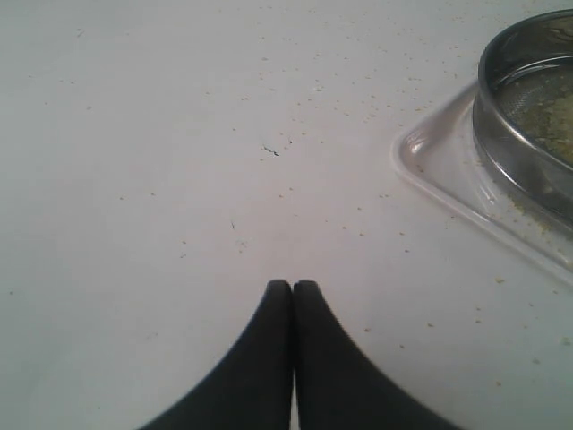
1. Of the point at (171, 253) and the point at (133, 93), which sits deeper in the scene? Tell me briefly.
Probably the point at (133, 93).
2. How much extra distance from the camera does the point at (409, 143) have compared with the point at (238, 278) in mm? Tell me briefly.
Just about 64 mm.
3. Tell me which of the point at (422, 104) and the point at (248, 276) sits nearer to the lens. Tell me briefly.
The point at (248, 276) is closest.
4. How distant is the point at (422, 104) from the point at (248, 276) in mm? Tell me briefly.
Just about 198 mm.
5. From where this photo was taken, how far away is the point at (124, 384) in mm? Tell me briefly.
213 mm, roughly.
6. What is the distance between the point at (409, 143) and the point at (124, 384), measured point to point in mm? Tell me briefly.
231 mm
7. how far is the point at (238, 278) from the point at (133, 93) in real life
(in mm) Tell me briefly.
Roughly 204 mm in a straight line.
